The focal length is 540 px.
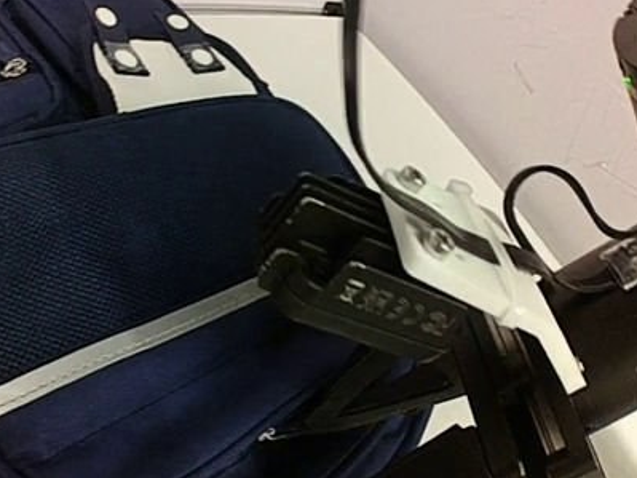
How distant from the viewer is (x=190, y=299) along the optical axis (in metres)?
0.200

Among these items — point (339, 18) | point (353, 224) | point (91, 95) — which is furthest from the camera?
point (339, 18)

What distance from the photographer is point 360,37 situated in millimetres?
732

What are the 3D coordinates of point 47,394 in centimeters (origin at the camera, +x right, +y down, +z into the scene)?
(-8.5, 4.9, 15.2)

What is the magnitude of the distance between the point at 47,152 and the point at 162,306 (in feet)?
0.267

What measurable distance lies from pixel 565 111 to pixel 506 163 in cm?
10.8

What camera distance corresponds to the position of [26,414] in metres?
0.145

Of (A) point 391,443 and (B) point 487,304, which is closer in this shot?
(B) point 487,304

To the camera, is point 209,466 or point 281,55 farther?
point 281,55

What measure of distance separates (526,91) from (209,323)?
554 mm

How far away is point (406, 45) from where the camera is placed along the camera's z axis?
2.406 feet

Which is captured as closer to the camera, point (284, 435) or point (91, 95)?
point (284, 435)

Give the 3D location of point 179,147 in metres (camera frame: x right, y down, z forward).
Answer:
(-0.062, -0.041, 0.238)

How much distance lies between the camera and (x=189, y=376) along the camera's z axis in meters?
0.186

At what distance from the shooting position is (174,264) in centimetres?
20.3

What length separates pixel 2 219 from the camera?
0.177m

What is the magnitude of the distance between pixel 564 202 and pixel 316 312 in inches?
22.90

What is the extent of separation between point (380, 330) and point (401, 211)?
0.028 m

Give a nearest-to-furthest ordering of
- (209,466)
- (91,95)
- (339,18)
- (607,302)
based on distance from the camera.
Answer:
(607,302) < (209,466) < (91,95) < (339,18)

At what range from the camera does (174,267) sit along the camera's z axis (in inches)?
7.99

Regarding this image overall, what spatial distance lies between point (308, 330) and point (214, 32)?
46.5cm

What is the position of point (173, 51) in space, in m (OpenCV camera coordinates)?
(-0.085, -0.110, 0.300)

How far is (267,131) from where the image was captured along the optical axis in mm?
278
